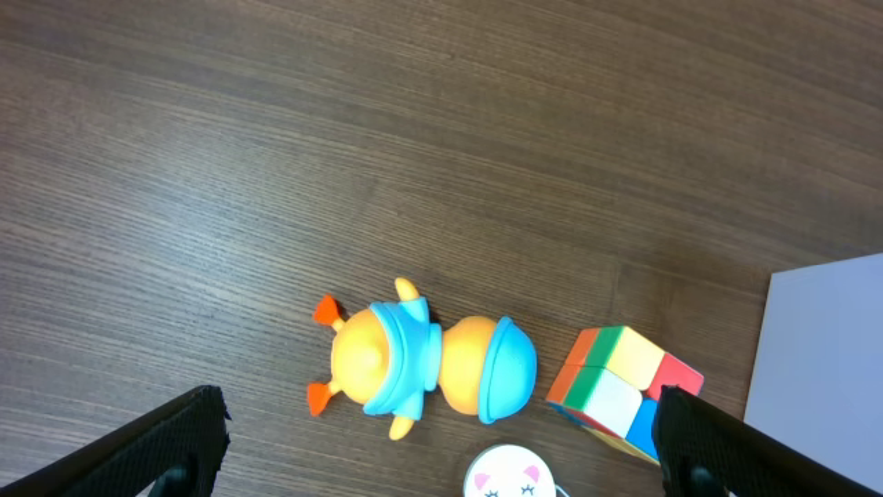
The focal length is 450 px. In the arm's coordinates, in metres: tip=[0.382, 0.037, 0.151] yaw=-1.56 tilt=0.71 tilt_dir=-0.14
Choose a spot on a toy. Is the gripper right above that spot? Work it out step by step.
Toy: at (396, 358)
Spot straight below the gripper: (405, 382)
Gap right in the image: about -0.005 m
Gap up in the image: about 0.011 m
Image right, in the arm's axes = (cos(yaw), sin(yaw)) = (cos(-1.56), sin(-1.56)) = (0.011, -1.000)
Image up, in the arm's axes = (-sin(yaw), cos(yaw)) = (1.000, 0.011)
Move = gap right * image right + gap up * image up = -0.005 * (0.011, -1.000) + 0.011 * (1.000, 0.011) = (0.011, 0.005) m
Target = tip + move = (0.382, 0.037) + (0.011, 0.005) = (0.393, 0.042) m
Distance to move = sqrt(0.011^2 + 0.005^2) = 0.012 m
Lined up (within 0.02 m)? 0.012 < 0.02, so yes
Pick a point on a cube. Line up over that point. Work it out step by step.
Cube: at (676, 374)
Spot straight below the gripper: (405, 382)
Gap right in the image: about 0.136 m
Gap up in the image: about 0.005 m
Image right, in the arm's axes = (cos(yaw), sin(yaw)) = (cos(-1.56), sin(-1.56)) = (0.011, -1.000)
Image up, in the arm's axes = (-sin(yaw), cos(yaw)) = (1.000, 0.011)
Move = gap right * image right + gap up * image up = 0.136 * (0.011, -1.000) + 0.005 * (1.000, 0.011) = (0.006, -0.136) m
Target = tip + move = (0.382, 0.037) + (0.006, -0.136) = (0.388, -0.099) m
Distance to move = sqrt(0.006^2 + (-0.136)^2) = 0.136 m
Lined up already (within 0.02 m)? 0.136 >= 0.02, so no
